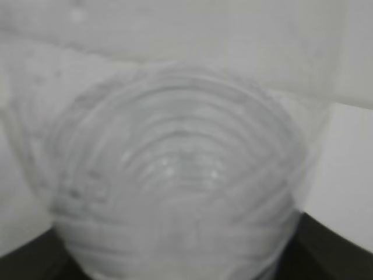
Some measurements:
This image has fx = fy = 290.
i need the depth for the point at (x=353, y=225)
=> That's 27 centimetres.
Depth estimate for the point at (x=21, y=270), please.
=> Depth: 6 centimetres.
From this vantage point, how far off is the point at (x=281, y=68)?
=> Approximately 41 centimetres.
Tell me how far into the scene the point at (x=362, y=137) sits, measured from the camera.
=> Looks like 36 centimetres.
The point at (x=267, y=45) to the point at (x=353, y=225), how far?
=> Looks like 25 centimetres.
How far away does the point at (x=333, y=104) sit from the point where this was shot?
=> The camera is 41 centimetres from the point at (x=333, y=104).
